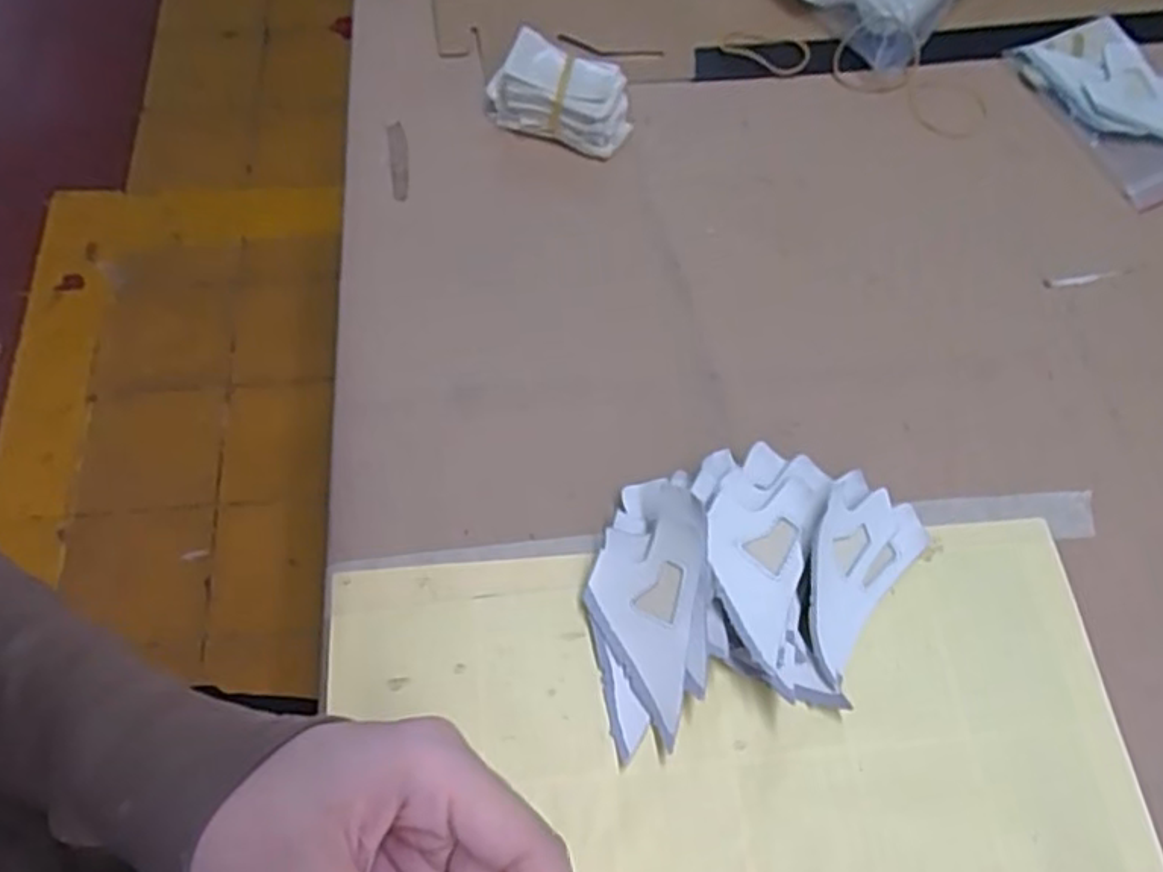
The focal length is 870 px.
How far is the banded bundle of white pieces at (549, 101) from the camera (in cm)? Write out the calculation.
Opposite edges: (496, 71), (631, 129)
Actual span ≈ 7.9 cm
Apparent span = √((631 − 496)² + (129 − 71)²) = 147 px
Depth = focal length × actual span / apparent span = 870 × 7.9 / 147 = 46.8 cm
